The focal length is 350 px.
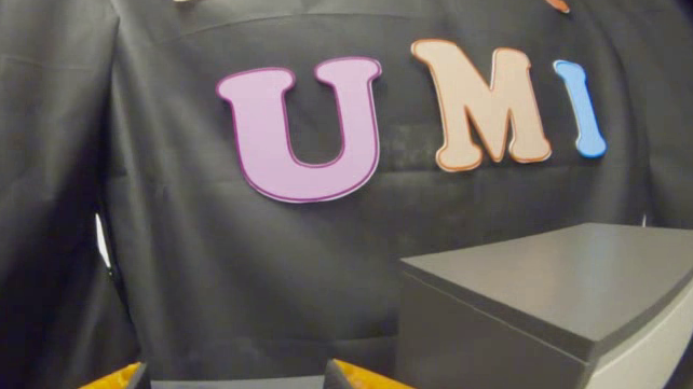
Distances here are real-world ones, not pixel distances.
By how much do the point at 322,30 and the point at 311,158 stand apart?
0.302m

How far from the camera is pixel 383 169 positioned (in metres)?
0.659

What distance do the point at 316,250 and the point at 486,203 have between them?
36.2cm

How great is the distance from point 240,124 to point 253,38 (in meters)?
0.210

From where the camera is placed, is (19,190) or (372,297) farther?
(372,297)

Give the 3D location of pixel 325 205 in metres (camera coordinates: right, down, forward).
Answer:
(-0.038, 0.023, 0.653)

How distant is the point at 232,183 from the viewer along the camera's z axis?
2.081 feet

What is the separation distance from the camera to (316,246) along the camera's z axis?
65.4 centimetres

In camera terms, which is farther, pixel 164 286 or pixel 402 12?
pixel 402 12

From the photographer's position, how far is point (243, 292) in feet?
2.077

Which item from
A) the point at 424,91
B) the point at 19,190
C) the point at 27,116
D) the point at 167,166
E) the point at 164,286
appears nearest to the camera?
the point at 19,190

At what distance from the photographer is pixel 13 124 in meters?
0.282

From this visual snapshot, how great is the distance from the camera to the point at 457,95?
0.655 meters

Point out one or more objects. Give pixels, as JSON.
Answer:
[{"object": "grey cabinet", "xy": [556, 318]}]

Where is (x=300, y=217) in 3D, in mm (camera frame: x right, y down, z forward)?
(-84, 48, 650)

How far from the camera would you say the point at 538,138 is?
2.329ft

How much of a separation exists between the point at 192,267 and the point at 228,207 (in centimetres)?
15.0

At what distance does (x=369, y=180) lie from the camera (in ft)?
2.157
